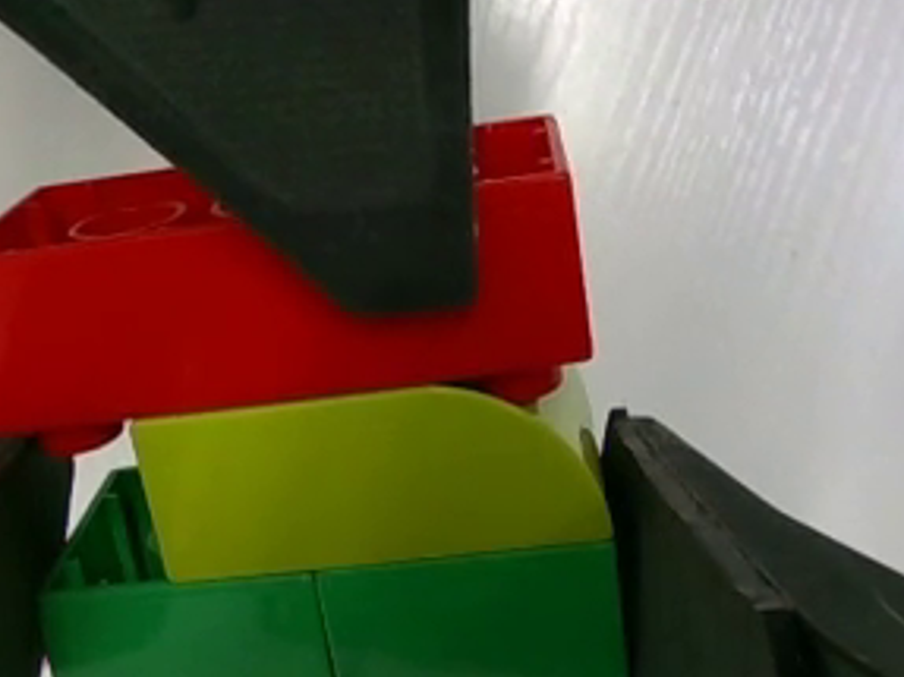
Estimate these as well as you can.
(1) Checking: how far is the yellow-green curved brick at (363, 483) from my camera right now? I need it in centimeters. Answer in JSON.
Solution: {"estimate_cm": 12.2}
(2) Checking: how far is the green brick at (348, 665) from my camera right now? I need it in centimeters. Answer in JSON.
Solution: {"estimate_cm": 12.8}
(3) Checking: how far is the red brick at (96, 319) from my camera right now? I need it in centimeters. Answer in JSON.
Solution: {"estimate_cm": 11.9}
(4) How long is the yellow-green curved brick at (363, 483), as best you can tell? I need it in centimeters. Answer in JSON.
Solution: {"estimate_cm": 4.4}
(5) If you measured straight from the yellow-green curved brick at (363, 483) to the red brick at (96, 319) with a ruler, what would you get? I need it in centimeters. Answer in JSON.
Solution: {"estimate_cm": 3.1}
